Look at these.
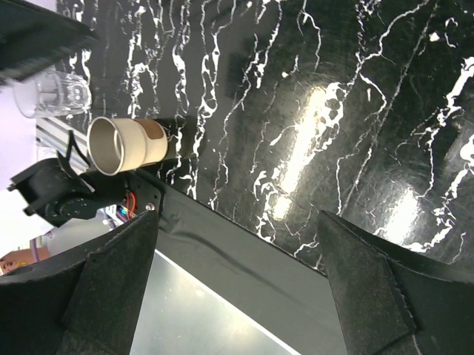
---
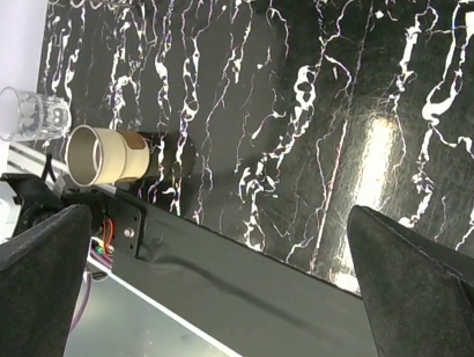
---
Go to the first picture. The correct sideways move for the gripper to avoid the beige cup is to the right.
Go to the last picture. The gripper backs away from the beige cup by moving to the right.
